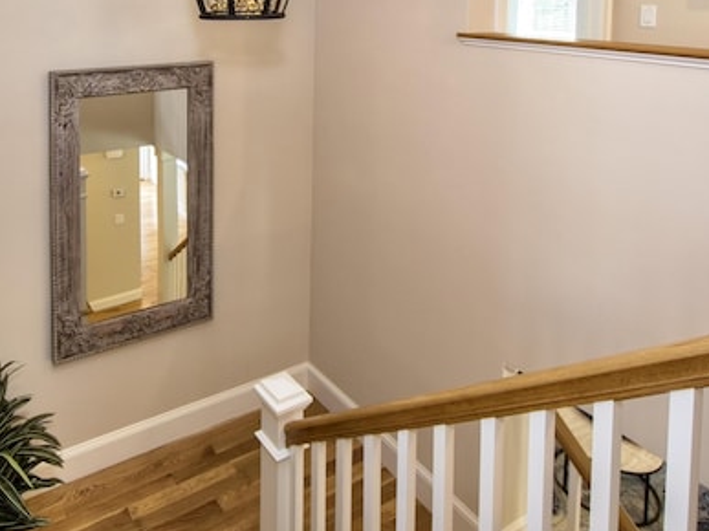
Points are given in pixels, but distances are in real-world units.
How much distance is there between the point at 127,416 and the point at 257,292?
899 millimetres

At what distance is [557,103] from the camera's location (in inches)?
108

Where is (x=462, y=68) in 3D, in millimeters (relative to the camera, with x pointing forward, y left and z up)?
(3086, -419, 774)

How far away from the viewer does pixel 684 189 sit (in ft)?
7.90

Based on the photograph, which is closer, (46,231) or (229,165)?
(46,231)

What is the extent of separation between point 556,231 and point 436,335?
32.2 inches

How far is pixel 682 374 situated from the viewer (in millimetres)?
928

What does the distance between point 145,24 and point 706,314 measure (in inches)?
93.7

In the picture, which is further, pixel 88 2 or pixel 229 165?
pixel 229 165

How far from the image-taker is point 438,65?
3191 millimetres

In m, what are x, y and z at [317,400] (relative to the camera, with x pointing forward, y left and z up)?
(4.32, 0.21, -0.74)

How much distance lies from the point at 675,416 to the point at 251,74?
3.06 meters

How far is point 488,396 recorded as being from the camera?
1.26m

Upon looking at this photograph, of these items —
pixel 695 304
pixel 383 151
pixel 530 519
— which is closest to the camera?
pixel 530 519

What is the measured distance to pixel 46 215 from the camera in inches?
123

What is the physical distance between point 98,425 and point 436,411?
2.59 metres

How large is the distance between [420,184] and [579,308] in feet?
2.98

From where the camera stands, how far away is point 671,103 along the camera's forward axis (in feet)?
7.86

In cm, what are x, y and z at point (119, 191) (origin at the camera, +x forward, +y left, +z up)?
(332, 103, 32)

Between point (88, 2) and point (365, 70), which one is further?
point (365, 70)

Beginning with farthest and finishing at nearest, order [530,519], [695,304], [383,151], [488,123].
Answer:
[383,151]
[488,123]
[695,304]
[530,519]

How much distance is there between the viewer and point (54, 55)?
117 inches

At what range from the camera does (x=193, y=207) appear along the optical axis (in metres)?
3.61
